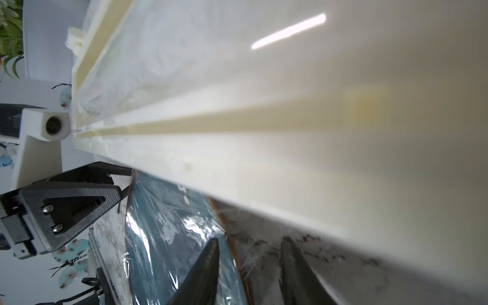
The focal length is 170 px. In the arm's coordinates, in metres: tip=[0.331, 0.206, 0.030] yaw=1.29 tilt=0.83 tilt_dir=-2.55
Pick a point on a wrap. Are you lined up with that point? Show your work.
Wrap: pixel (253, 261)
Spot straight below the gripper: (267, 235)
Offset right in the picture ~ -0.013 m
Offset up in the picture ~ -0.021 m
Picture right, in the arm's axes = (cos(yaw), sin(yaw)) = (cos(1.29), sin(1.29)) = (0.277, 0.961)
Picture up, in the arm's axes = (-sin(yaw), cos(yaw)) = (-0.961, 0.277)
Move = offset right * picture right + offset up * picture up = -0.013 * (0.277, 0.961) + (-0.021) * (-0.961, 0.277) = (0.017, -0.018) m
New position = tip + move = (0.331, 0.206) + (0.017, -0.018) = (0.348, 0.188) m
Distance to move = sqrt(0.017**2 + (-0.018)**2) = 0.025 m
Lined up (within 0.02 m)? 0.025 >= 0.02, so no
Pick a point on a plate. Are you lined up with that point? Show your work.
Plate: pixel (168, 224)
Spot straight below the gripper: (267, 235)
Offset right in the picture ~ -0.101 m
Offset up in the picture ~ -0.014 m (measured parallel to the ground, though from here the point appears above the landing spot)
Picture right, in the arm's axes = (cos(yaw), sin(yaw)) = (cos(1.29), sin(1.29)) = (0.277, 0.961)
Picture up, in the arm's axes = (-sin(yaw), cos(yaw)) = (-0.961, 0.277)
Move = offset right * picture right + offset up * picture up = -0.101 * (0.277, 0.961) + (-0.014) * (-0.961, 0.277) = (-0.015, -0.101) m
New position = tip + move = (0.331, 0.206) + (-0.015, -0.101) = (0.316, 0.105) m
Distance to move = sqrt((-0.015)**2 + (-0.101)**2) = 0.102 m
Lined up (within 0.02 m)? 0.102 >= 0.02, so no
